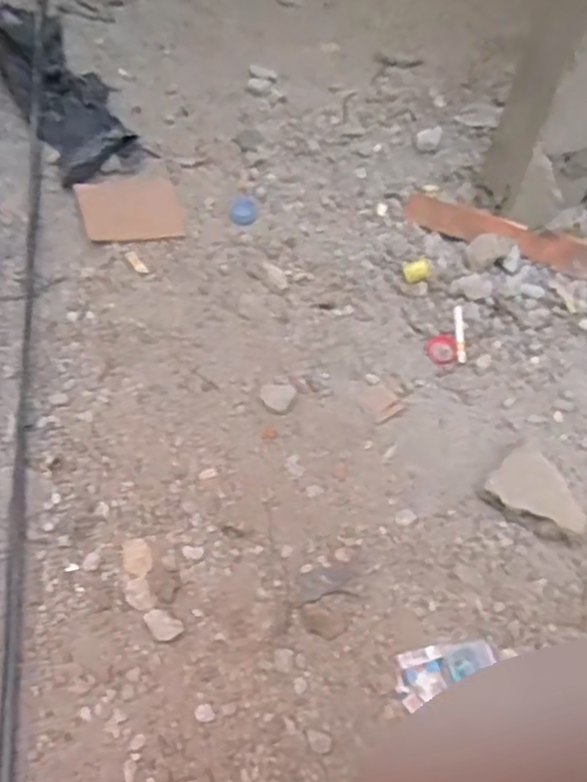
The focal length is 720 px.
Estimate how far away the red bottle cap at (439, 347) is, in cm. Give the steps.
Edges: (424, 348), (457, 348)
Real span ~ 3.5 cm
Apparent span = 457 - 424 = 33 px
Depth = focal length * real span / apparent span = 720 * 3.5 / 33 = 76.4 cm
